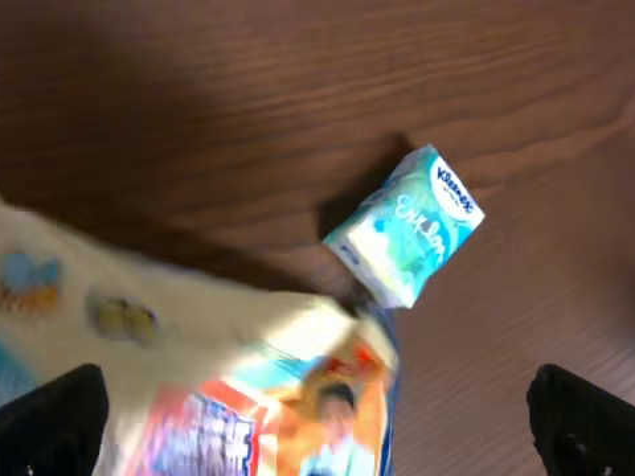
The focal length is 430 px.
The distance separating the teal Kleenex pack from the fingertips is twelve centimetres.
